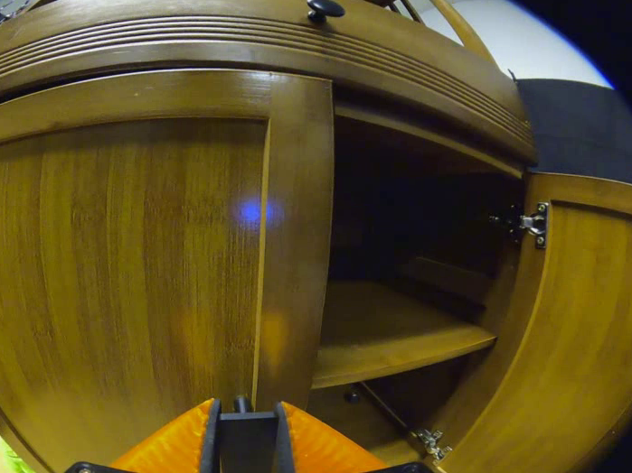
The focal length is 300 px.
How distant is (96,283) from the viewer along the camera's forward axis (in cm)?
10.8

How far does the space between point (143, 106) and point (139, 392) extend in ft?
0.579

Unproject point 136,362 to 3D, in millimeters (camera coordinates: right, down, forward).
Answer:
(-94, 77, 119)

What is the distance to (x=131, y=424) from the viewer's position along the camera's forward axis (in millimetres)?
119

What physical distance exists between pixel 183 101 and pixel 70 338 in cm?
15.1

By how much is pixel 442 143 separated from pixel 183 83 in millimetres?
165

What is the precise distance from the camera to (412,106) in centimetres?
15.6

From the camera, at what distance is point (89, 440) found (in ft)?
0.352

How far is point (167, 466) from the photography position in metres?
0.058

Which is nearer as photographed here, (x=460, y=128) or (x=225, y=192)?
(x=225, y=192)

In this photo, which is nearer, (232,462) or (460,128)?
(232,462)

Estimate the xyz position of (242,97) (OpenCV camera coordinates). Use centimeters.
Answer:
(-2.9, -7.5, 11.8)

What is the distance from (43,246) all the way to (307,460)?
16.1cm

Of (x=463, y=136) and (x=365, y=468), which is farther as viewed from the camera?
(x=463, y=136)

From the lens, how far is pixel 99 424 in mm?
111

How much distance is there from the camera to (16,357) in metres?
0.088

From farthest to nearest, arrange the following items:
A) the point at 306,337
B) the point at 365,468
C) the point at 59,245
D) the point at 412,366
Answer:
the point at 412,366 > the point at 306,337 > the point at 59,245 > the point at 365,468

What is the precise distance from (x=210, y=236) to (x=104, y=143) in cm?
7.3

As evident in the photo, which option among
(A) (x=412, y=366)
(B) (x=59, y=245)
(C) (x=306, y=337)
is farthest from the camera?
(A) (x=412, y=366)

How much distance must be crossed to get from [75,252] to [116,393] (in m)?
0.100

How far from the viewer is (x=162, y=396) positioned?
0.413ft

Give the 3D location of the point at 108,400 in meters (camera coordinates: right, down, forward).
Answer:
(-0.121, 0.112, 0.114)

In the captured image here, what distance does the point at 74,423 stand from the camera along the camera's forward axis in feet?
0.341
